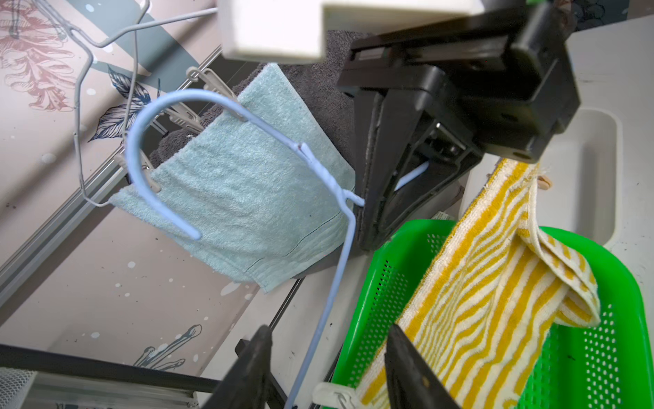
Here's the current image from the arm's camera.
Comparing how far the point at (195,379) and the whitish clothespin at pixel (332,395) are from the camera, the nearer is the whitish clothespin at pixel (332,395).
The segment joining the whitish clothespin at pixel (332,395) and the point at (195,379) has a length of 0.284 m.
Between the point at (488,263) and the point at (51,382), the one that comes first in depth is the point at (488,263).
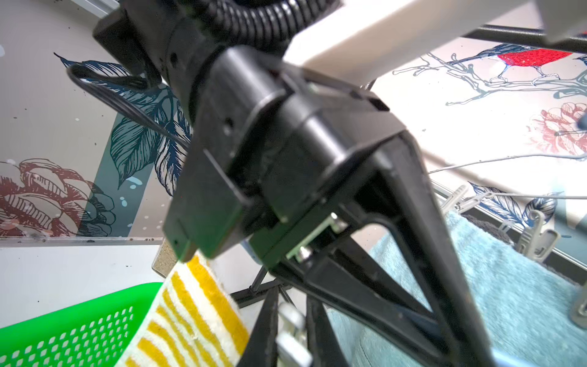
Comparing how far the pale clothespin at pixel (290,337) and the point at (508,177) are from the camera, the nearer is the pale clothespin at pixel (290,337).
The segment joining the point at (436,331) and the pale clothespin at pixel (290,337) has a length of 0.052 m.
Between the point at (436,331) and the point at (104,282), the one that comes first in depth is the point at (436,331).
